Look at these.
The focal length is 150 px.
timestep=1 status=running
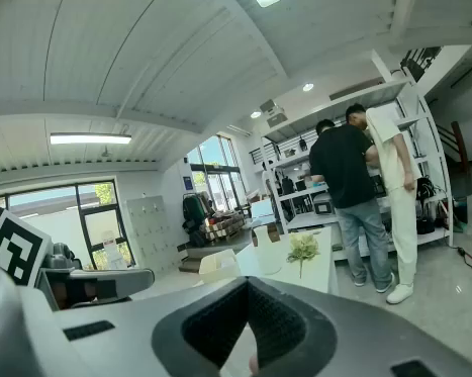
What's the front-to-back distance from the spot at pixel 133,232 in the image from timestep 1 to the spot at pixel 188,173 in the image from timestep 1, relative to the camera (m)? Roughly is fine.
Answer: Estimated 2.0 metres.
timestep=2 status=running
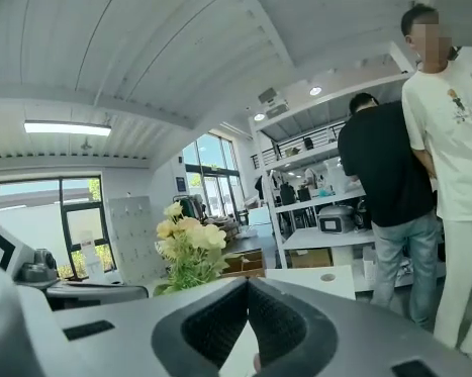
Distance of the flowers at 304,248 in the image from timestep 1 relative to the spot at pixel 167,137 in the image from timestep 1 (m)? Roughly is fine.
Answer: My estimate is 3.3 metres.
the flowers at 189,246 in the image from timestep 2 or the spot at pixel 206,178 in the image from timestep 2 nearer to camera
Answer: The flowers at 189,246 in the image from timestep 2 is in front.
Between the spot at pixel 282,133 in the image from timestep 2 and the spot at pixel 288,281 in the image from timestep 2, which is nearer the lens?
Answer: That's the spot at pixel 288,281 in the image from timestep 2.
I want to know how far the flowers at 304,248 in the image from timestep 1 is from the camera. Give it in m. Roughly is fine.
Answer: Somewhere near 0.6 metres.
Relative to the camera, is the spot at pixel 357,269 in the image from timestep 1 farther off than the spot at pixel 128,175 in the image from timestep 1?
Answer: no
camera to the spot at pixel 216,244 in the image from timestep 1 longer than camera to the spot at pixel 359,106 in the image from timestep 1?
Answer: yes
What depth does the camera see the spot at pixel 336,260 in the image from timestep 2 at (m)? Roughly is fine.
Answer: Roughly 1.1 metres.
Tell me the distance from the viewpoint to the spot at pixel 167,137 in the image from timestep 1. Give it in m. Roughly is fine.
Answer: Close to 3.1 metres.
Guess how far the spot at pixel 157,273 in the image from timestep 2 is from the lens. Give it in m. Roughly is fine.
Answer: Its depth is about 2.8 metres.
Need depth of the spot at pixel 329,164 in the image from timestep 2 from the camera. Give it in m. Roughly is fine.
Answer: 1.1 metres, roughly.
